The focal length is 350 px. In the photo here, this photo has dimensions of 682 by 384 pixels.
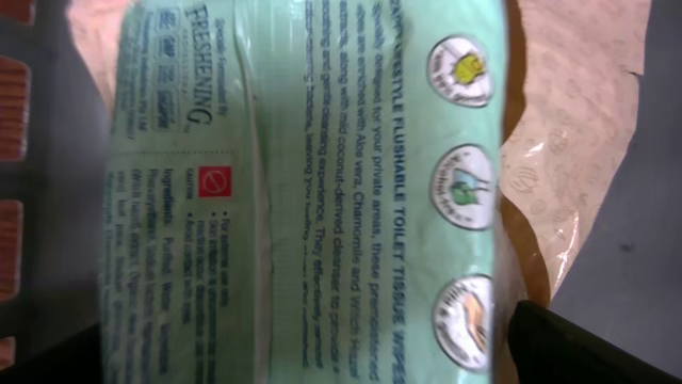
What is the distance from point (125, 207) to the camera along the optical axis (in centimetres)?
5.9

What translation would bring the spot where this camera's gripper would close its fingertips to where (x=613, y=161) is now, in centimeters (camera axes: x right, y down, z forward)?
(8.2, -4.3, 0.8)

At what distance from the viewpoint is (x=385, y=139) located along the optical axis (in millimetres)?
60

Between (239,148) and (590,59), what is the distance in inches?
4.13

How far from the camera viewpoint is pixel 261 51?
64 mm

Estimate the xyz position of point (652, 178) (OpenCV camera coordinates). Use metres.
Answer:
(0.093, -0.004, 0.103)

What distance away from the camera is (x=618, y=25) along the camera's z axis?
0.339 feet

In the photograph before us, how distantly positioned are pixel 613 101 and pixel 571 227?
0.040 m

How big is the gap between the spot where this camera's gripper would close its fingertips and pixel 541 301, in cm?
5.7

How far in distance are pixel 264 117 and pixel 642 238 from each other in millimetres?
115

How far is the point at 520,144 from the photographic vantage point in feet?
0.305

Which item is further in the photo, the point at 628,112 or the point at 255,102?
the point at 628,112

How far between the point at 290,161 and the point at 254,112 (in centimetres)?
1.1

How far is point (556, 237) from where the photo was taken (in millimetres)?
98

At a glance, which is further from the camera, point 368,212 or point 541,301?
point 541,301

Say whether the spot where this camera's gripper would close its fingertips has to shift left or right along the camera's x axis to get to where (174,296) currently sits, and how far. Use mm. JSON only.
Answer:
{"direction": "left", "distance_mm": 27}

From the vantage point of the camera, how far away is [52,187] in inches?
3.92

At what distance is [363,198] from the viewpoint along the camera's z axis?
60 millimetres

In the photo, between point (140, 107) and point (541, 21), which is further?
point (541, 21)

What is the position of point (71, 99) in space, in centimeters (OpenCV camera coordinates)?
(-8.0, -2.8, 10.1)

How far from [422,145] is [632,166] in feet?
0.280

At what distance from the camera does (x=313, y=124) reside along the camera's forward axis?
6.3 centimetres

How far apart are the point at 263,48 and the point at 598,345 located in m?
0.087

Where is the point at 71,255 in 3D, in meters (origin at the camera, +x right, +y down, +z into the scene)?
(-0.081, 0.019, 0.103)
